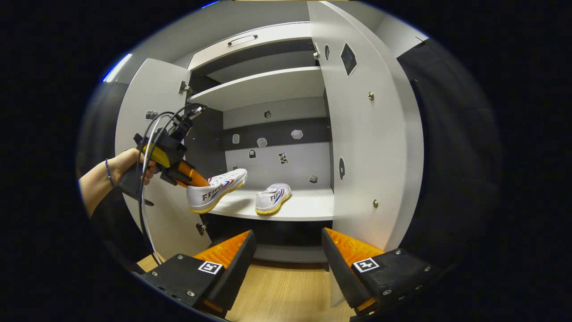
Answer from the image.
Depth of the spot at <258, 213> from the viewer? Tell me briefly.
Around 15.5 inches.
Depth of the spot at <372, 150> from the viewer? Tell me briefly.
Around 4.3 inches.
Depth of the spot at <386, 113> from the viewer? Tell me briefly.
Around 2.9 inches.
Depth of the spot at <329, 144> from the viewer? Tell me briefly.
Around 22.8 inches.
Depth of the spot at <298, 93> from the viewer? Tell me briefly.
Around 19.9 inches.
